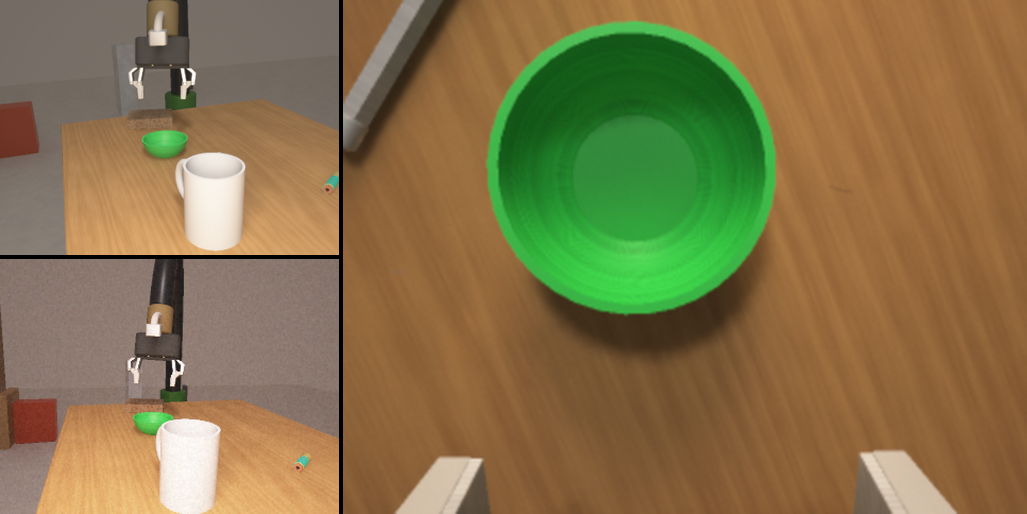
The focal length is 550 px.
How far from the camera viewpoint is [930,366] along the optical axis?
200 millimetres

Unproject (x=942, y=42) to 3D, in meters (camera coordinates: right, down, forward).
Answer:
(0.087, -0.073, 0.193)

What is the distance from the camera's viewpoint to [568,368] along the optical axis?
0.192 m

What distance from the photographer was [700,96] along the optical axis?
0.571 ft

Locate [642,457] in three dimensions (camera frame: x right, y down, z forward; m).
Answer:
(-0.015, 0.072, 0.195)

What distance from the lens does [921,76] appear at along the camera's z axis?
0.634 ft

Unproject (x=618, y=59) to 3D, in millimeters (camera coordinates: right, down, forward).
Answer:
(-20, -59, 167)

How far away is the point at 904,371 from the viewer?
19.9cm

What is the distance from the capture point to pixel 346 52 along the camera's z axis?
7.13 inches

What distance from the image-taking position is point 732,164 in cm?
17.7

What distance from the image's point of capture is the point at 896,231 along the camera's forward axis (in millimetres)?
196

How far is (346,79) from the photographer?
0.596 ft
